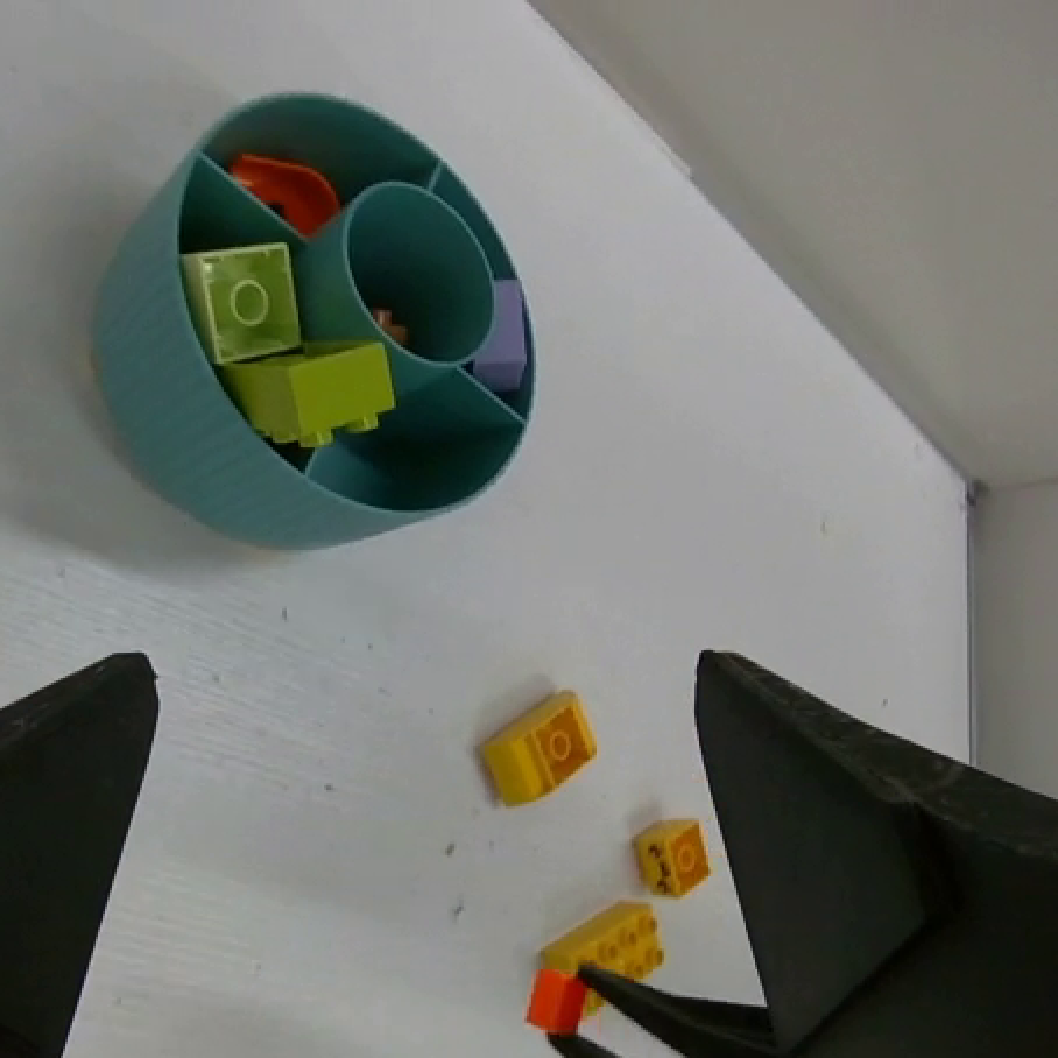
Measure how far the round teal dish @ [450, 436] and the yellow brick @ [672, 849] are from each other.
26.2 cm

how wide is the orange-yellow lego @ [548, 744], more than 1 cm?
yes

